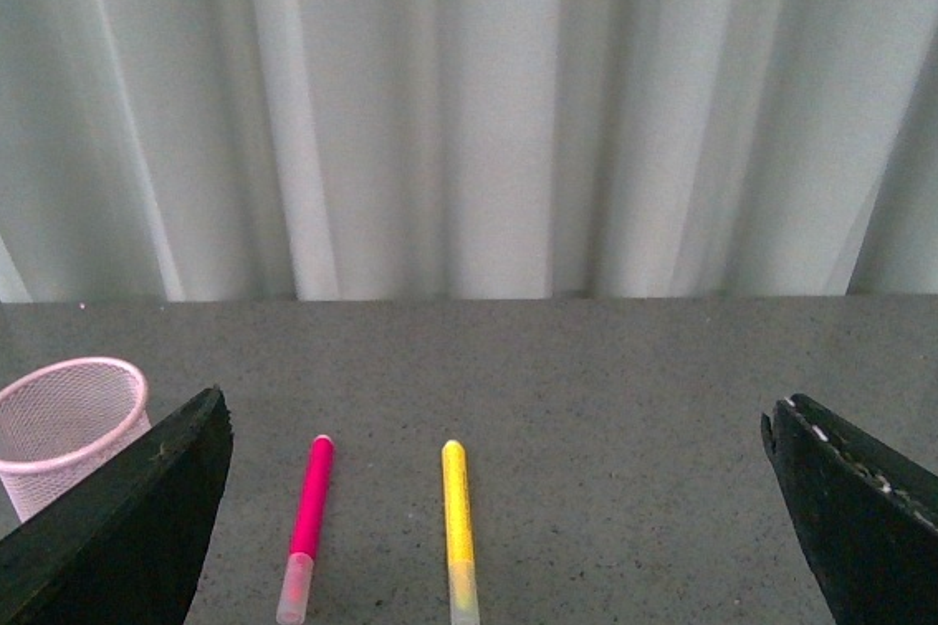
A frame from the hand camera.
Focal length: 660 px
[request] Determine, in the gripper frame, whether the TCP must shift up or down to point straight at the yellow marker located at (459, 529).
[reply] Down
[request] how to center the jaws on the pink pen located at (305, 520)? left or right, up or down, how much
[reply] Left 0.089 metres, down 0.268 metres
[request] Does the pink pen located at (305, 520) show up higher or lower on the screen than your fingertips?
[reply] Lower
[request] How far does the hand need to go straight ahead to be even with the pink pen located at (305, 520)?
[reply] 0.194 metres
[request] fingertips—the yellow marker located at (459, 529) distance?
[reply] 0.327 metres
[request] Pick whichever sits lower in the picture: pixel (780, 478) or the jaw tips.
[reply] Pixel (780, 478)
